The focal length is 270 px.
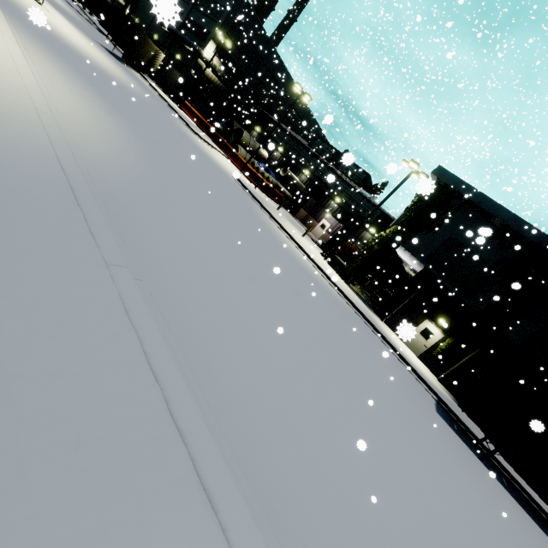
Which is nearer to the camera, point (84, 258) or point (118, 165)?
point (84, 258)

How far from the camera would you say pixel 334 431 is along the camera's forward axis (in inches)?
215

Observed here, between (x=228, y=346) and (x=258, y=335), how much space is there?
121 cm

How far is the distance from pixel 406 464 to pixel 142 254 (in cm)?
768

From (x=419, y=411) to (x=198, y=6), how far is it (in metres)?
51.9

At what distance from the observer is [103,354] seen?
9.49ft

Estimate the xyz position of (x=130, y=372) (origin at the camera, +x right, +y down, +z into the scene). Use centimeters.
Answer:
(-156, 107, 298)

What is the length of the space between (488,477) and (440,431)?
2.58m

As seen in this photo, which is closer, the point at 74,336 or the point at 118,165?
the point at 74,336

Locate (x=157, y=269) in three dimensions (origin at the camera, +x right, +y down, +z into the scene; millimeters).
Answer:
(-2244, -90, 5262)

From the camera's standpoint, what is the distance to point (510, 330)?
1695 cm

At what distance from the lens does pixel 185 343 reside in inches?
169

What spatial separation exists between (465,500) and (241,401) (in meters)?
7.88

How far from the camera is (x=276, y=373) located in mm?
5488

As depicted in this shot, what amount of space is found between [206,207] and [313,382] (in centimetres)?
775

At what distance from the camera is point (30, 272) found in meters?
3.00

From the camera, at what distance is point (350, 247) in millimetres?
24141

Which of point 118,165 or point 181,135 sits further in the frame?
point 181,135

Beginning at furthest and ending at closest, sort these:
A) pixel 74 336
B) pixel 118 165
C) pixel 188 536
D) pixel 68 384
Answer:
1. pixel 118 165
2. pixel 74 336
3. pixel 68 384
4. pixel 188 536

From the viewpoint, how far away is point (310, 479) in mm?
4035

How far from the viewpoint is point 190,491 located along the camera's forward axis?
2.52m

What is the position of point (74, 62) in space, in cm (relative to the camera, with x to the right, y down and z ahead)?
(-977, -1036, 1345)

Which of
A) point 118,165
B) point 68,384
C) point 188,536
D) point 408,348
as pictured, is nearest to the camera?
point 188,536
